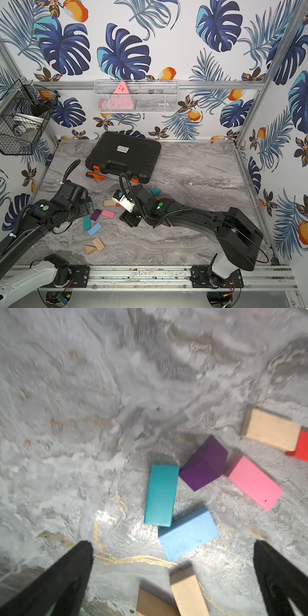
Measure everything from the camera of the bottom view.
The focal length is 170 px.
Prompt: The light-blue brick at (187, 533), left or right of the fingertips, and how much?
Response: Right 1.6 cm.

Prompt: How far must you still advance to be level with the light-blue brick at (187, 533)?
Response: 6.7 cm.

